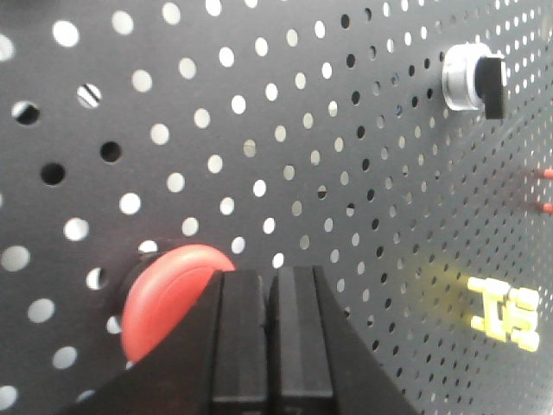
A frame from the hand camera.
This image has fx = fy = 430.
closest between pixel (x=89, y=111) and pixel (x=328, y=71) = pixel (x=89, y=111)
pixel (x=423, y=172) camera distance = 9.6 inches
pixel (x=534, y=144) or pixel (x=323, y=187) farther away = pixel (x=534, y=144)
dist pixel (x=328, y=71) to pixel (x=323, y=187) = 2.0 inches
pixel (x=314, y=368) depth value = 3.0 inches
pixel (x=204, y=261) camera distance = 5.2 inches
